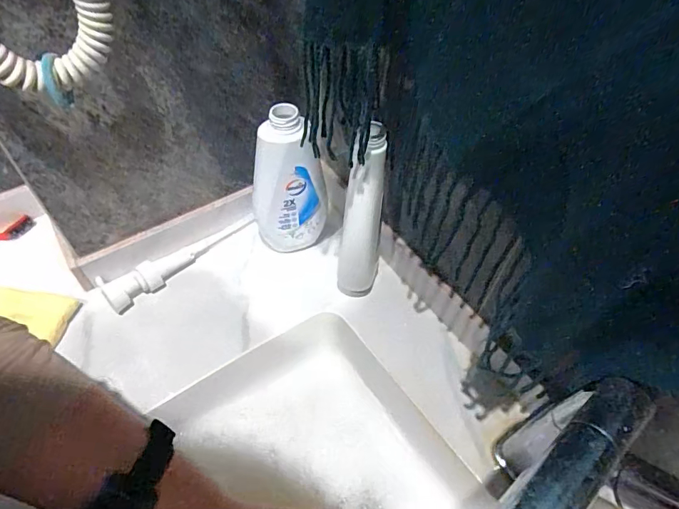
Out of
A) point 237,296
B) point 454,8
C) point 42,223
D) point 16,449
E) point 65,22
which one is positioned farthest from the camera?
point 42,223

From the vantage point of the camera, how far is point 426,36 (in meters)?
0.288

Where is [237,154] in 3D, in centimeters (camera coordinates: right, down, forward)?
(-12.6, -12.4, 56.0)

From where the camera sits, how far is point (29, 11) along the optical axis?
0.345 metres

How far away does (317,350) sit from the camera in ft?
1.771

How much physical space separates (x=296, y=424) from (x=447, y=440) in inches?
6.66

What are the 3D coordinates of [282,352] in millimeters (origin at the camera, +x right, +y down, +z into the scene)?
(-68, 118, 541)

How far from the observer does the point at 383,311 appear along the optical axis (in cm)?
55.8

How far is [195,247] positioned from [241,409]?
0.209 m

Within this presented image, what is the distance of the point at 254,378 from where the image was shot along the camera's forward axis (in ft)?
1.755

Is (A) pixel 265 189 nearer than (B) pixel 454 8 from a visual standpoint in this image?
No

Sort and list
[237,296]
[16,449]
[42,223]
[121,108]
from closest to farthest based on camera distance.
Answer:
[16,449]
[121,108]
[237,296]
[42,223]

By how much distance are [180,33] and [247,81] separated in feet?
0.313

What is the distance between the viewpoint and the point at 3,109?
37.6cm

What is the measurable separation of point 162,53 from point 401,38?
0.248 m

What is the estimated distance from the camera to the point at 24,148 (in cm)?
40.9

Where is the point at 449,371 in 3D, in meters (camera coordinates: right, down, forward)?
(0.125, 0.133, 0.511)

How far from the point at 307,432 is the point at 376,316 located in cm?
15.7

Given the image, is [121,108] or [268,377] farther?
[268,377]

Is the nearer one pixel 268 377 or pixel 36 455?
pixel 36 455

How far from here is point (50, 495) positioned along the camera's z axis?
30.4 centimetres

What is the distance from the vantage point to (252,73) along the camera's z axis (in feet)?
1.628

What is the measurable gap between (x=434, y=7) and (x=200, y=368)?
42.4cm
